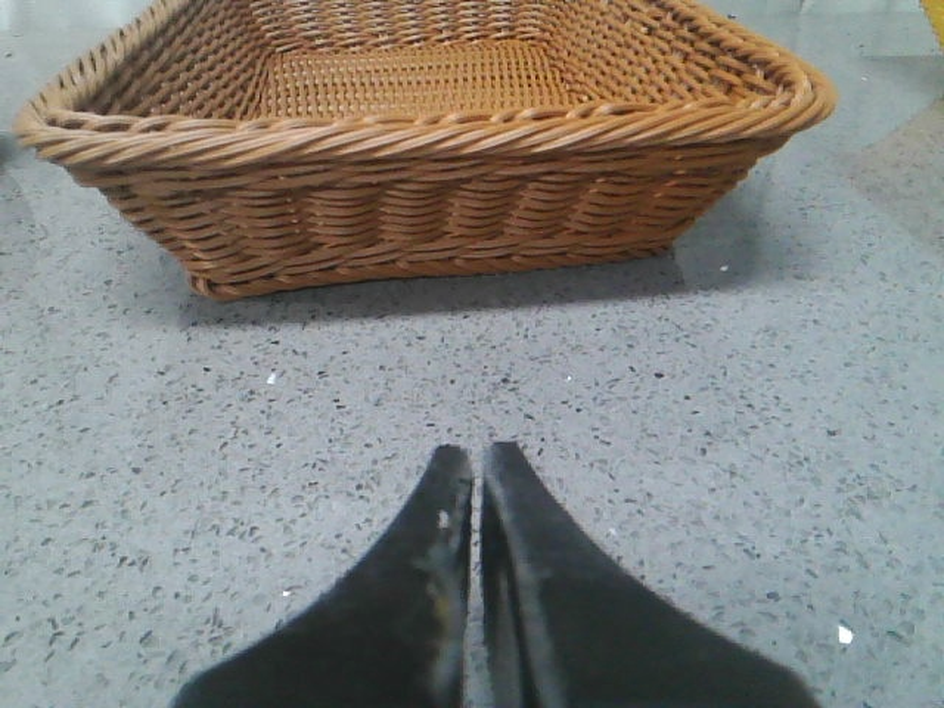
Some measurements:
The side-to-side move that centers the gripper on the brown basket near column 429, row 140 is 1.0 centimeters left.
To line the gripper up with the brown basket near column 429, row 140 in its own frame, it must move 5.0 centimeters up.
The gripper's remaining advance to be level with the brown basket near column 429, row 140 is 10.0 centimeters.
